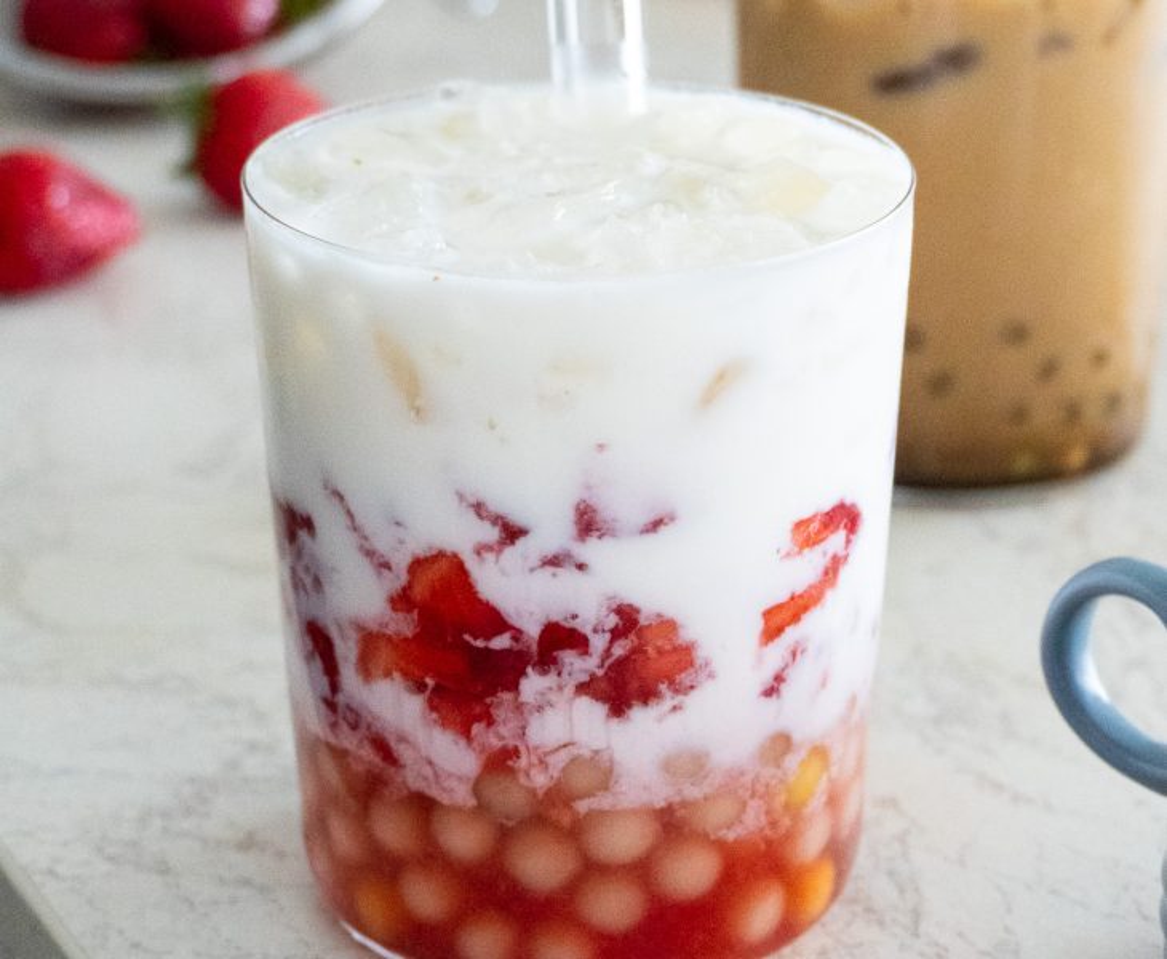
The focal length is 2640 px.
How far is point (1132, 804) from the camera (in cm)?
38.6
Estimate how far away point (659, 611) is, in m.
0.320
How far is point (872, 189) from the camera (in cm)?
33.1
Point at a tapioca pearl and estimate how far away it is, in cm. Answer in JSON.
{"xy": [541, 857], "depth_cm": 33.3}
